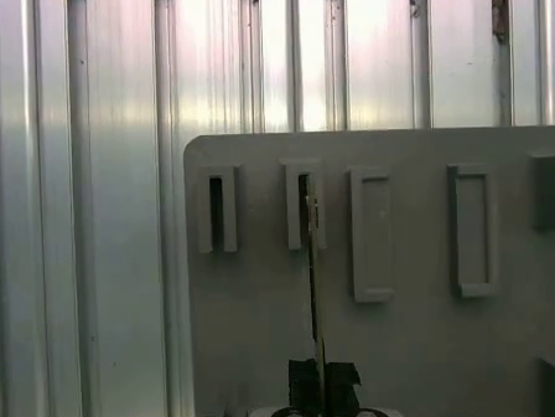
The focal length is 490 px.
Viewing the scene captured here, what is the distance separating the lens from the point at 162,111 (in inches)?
8.97

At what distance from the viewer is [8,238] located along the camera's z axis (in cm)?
22.8

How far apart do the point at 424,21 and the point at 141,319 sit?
19.3 centimetres

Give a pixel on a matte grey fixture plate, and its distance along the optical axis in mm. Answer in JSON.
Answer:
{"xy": [413, 344], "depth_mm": 226}

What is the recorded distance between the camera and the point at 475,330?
8.90 inches

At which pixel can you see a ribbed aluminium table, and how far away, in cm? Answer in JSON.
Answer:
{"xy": [42, 195], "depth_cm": 22.8}

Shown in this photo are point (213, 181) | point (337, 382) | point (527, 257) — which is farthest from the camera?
point (527, 257)

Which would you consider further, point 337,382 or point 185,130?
point 185,130

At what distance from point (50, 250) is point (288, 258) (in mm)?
110

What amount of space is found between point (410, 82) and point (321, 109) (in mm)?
44

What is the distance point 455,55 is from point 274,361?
16.5 cm

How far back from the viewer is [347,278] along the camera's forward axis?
0.222 metres

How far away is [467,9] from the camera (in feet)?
0.742

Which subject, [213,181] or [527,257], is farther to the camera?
[527,257]

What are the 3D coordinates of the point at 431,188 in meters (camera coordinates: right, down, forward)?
(0.070, -0.009, 0.221)

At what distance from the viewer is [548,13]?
8.95 inches

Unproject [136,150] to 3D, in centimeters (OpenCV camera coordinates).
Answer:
(-6.5, -2.7, 22.7)

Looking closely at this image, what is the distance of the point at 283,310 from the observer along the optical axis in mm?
224

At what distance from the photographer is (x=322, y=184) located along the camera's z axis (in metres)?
0.215
